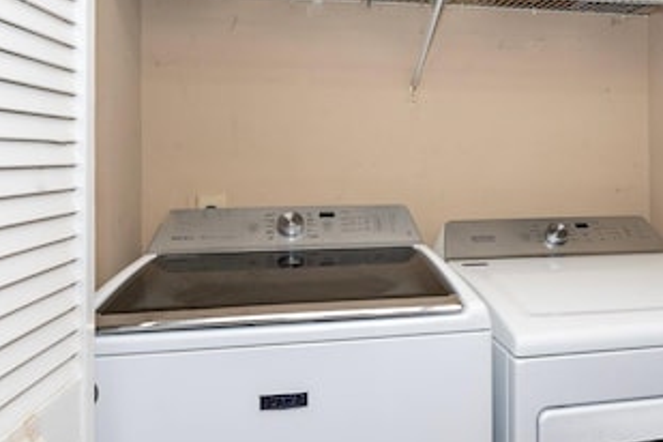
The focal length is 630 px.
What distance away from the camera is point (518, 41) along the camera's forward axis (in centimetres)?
224

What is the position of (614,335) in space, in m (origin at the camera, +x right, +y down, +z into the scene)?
(0.63, 0.26, 1.33)

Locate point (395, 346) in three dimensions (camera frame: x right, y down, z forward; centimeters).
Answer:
(15, 26, 137)

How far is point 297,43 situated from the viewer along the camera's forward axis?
87.0 inches

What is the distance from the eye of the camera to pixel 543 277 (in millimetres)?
1707

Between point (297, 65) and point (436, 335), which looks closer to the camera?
point (436, 335)

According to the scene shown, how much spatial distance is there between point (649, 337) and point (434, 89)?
4.01ft

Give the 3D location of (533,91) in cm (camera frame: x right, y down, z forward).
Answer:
(76, -49, 226)

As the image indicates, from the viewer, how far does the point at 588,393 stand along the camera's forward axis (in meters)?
1.34

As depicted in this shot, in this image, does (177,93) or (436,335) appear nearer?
(436,335)

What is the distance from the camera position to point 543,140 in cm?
229

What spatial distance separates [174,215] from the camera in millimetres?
2053

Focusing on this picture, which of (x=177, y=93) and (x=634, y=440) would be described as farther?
(x=177, y=93)

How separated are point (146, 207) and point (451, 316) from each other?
1.26 m

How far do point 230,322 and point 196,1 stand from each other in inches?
49.8

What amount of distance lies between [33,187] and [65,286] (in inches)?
8.1

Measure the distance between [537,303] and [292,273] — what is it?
64cm

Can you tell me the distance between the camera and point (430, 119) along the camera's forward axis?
226cm

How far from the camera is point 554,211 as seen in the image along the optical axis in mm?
2323

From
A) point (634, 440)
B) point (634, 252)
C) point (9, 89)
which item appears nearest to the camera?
point (9, 89)

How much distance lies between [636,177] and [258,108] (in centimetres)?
146

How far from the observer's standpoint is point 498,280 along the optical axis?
5.57ft

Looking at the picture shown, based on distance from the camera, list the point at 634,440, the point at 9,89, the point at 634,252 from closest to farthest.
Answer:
the point at 9,89, the point at 634,440, the point at 634,252
